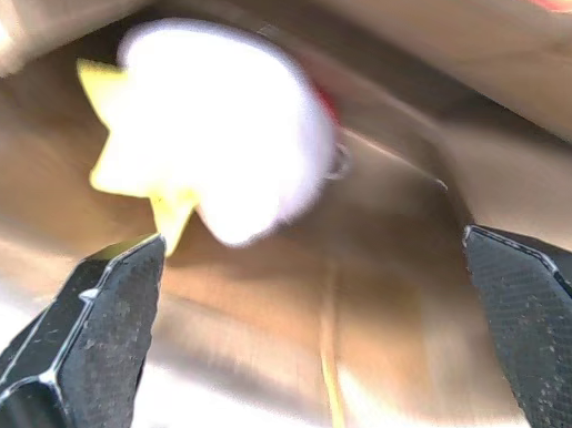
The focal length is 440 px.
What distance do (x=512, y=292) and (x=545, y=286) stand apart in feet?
0.039

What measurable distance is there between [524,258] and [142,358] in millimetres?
75

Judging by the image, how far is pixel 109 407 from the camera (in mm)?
70

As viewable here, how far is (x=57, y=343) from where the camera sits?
6.1cm

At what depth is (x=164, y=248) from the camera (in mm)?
104

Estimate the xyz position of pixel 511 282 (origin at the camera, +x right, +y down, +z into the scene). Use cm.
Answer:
(4.3, 1.3, 8.6)

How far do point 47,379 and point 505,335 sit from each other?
0.266 ft

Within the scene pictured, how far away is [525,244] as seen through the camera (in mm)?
83

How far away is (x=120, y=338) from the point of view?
0.075 metres

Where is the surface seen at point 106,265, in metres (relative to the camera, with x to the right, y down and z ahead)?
(-0.031, 0.009, 0.075)

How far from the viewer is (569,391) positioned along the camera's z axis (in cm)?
7.0

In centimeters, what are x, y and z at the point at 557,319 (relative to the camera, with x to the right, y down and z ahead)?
(4.3, 1.7, 7.1)

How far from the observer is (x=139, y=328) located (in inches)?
3.38

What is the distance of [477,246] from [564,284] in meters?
0.031

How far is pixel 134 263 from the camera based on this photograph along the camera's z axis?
84mm

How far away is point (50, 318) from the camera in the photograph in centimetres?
6.4
